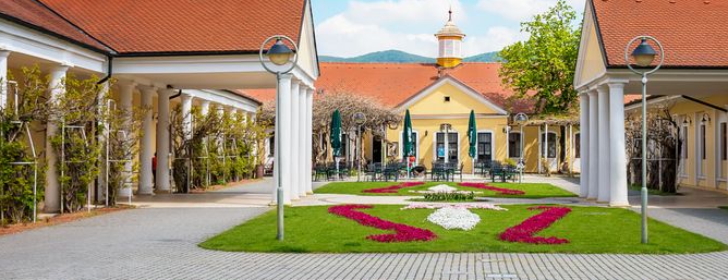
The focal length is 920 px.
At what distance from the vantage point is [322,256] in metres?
12.7

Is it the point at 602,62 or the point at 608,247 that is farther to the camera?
the point at 602,62

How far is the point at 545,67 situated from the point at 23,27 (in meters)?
30.9

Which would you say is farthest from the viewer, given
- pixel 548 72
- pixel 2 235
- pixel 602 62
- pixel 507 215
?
pixel 548 72

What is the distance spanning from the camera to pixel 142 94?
27665 millimetres

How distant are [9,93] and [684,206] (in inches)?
610

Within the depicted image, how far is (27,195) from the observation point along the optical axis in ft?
58.6

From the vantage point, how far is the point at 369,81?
55.9 meters

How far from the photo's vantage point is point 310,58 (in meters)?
27.7

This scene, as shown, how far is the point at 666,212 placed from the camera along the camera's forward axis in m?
20.1

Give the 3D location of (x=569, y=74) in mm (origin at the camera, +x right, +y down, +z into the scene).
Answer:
(9862, -3139, 43446)

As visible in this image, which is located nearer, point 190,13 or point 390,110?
point 190,13

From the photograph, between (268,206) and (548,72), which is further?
(548,72)

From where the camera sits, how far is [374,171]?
1409 inches

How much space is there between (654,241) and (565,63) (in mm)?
30776

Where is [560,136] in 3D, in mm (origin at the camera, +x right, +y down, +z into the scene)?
(10227, -168, 47125)

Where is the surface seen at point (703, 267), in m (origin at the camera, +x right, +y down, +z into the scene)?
(4.24, 1.60, 11.19)

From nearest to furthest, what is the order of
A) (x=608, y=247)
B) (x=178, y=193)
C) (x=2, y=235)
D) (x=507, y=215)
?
(x=608, y=247), (x=2, y=235), (x=507, y=215), (x=178, y=193)

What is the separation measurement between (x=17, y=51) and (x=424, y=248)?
9155mm

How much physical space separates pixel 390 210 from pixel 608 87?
6.64 metres

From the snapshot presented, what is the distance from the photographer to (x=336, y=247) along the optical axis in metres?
13.4

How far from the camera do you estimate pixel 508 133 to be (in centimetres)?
4852

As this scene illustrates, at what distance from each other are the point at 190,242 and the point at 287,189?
9.18m
